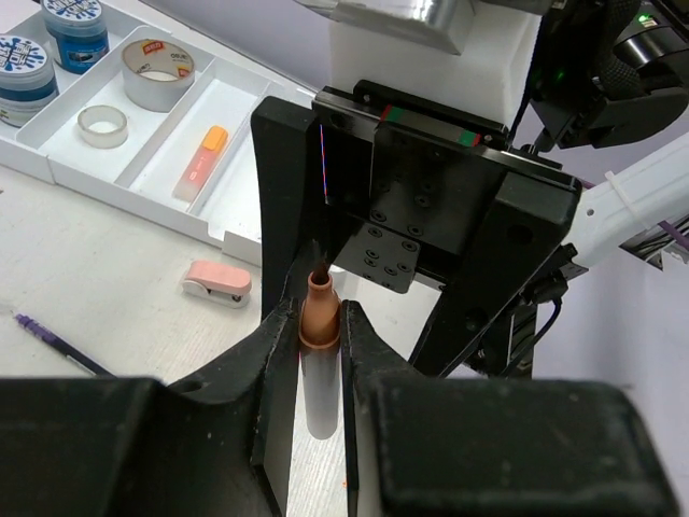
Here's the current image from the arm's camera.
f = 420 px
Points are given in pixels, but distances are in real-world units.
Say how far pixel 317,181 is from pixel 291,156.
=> 1.5 cm.
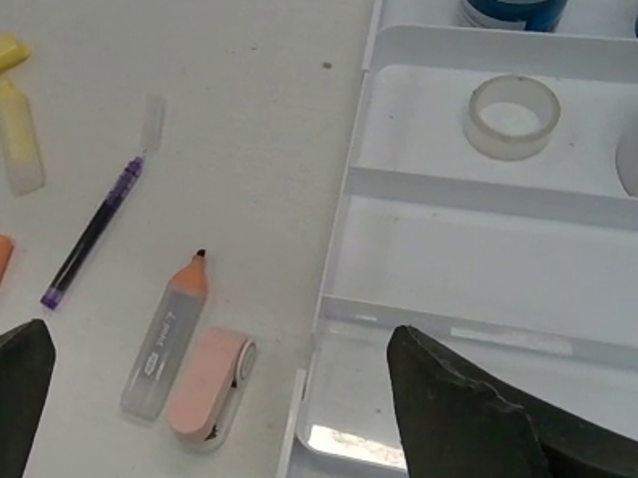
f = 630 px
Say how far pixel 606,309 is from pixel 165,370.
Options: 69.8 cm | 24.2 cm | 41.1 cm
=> 24.2 cm
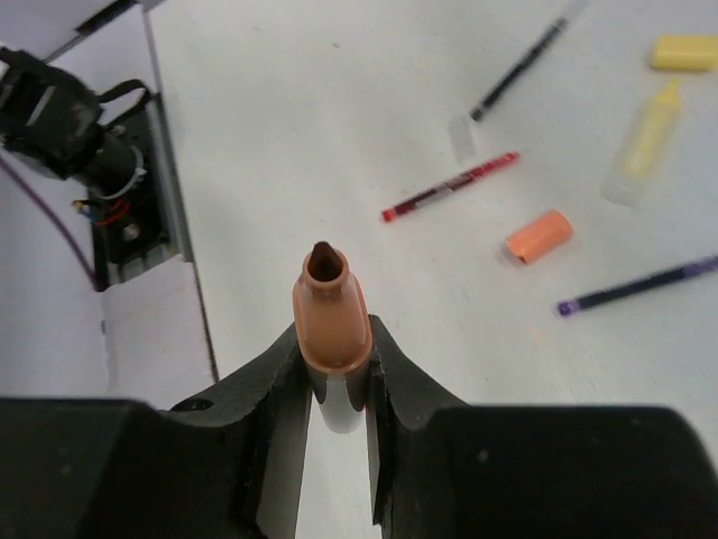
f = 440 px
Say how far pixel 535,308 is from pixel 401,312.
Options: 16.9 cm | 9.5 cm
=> 9.5 cm
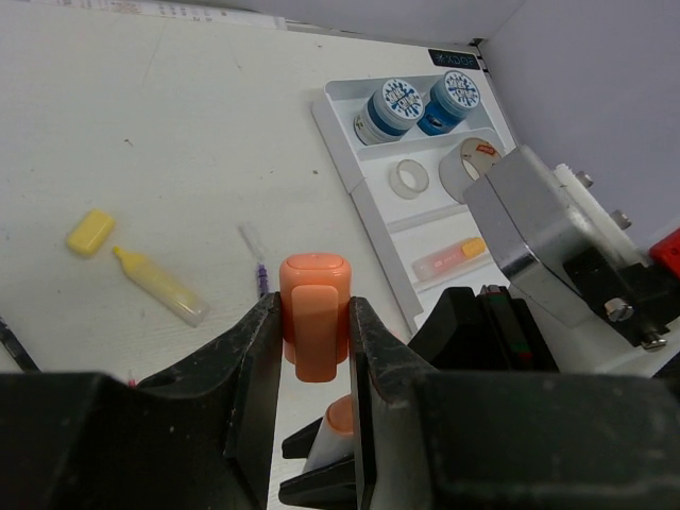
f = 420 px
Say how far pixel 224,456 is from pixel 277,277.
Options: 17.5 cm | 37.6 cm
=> 37.6 cm
